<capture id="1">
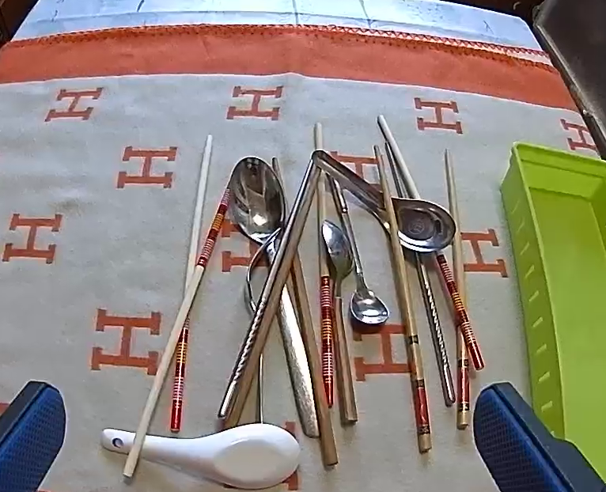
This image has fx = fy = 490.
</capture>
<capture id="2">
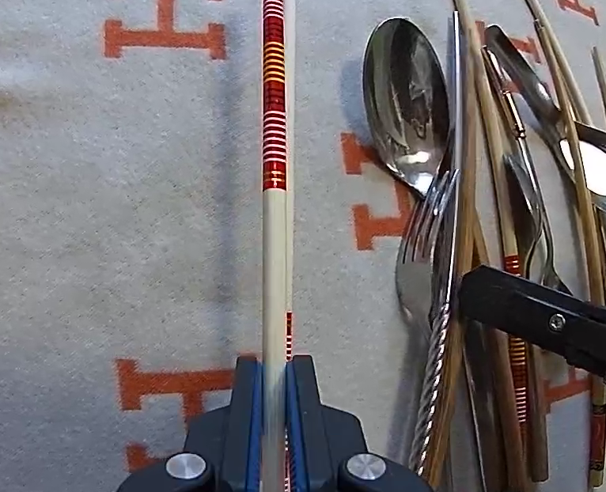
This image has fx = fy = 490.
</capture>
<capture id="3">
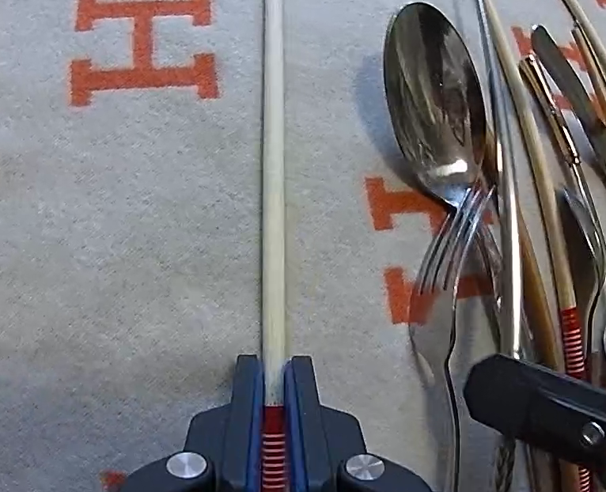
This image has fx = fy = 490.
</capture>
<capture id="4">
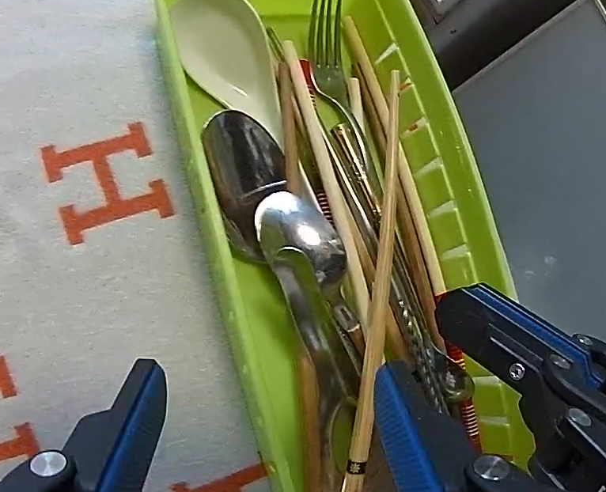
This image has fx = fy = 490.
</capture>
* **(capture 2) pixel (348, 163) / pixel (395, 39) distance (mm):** 51
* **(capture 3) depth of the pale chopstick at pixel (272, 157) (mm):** 140
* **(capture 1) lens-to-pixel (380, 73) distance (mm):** 468
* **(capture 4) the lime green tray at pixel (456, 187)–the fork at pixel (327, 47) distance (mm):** 93
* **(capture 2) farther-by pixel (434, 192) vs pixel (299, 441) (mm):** 98
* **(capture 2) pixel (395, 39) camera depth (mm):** 170
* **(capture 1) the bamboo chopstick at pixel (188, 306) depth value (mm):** 316
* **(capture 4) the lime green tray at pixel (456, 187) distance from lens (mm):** 209
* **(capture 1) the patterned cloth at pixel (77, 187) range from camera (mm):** 364
